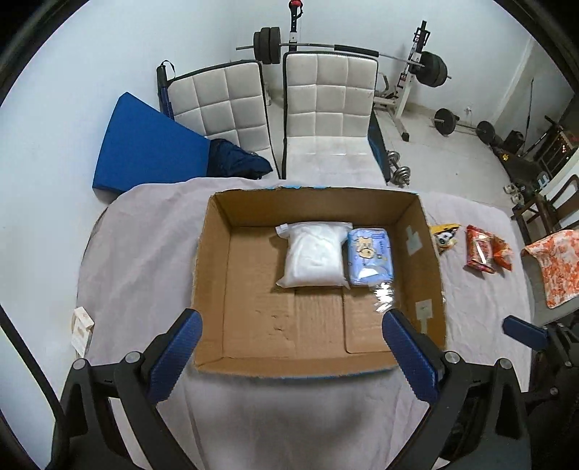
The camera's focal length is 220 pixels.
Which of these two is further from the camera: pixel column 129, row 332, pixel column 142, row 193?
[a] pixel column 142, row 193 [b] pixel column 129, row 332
[a] pixel column 142, row 193
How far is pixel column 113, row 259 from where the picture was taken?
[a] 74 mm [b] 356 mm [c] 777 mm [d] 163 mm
[b] 356 mm
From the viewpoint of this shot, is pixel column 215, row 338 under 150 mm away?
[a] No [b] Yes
[a] No
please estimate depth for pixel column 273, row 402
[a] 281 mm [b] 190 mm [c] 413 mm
[a] 281 mm
